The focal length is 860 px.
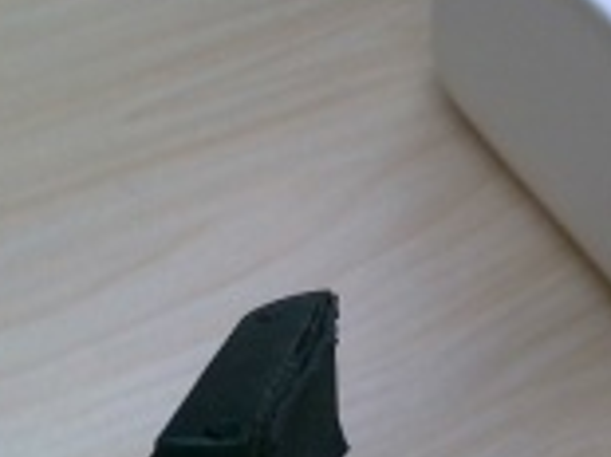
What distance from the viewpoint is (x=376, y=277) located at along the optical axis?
24.3 centimetres

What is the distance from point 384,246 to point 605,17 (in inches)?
3.59

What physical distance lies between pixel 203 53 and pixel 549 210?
12.7cm

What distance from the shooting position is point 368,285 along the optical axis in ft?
0.793

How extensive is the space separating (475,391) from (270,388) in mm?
149

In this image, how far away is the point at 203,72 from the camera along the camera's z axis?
29.2cm

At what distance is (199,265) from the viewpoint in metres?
0.250

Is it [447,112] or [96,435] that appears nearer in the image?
[96,435]

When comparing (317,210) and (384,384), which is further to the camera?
(317,210)

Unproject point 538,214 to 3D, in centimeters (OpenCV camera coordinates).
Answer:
(7.0, -0.4, 25.2)

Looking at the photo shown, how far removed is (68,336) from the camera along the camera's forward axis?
0.240 meters

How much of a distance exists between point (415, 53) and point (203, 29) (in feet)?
0.234

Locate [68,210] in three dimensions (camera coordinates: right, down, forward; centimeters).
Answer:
(-6.6, -0.4, 26.4)

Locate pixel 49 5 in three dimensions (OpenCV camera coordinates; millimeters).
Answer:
(-82, -73, 314)

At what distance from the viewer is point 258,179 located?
266 mm

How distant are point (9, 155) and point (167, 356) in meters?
0.086

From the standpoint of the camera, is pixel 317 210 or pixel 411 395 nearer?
pixel 411 395

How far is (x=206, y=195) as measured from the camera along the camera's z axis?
0.264 meters

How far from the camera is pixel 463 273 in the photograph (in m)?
0.242

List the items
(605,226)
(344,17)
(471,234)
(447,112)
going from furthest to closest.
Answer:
1. (344,17)
2. (447,112)
3. (471,234)
4. (605,226)

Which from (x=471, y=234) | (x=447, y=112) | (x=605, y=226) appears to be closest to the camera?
(x=605, y=226)

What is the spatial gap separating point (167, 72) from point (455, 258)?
0.373ft

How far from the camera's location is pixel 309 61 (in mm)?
293
